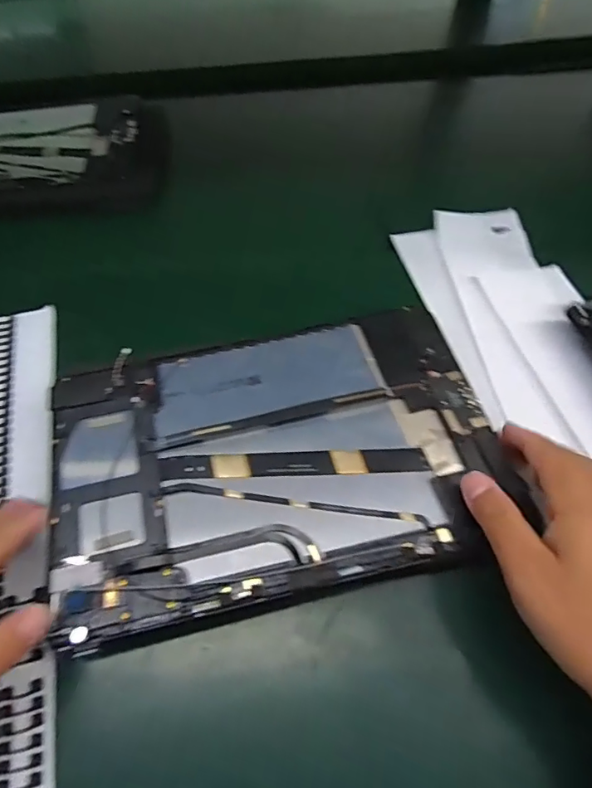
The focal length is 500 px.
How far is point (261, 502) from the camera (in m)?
0.266
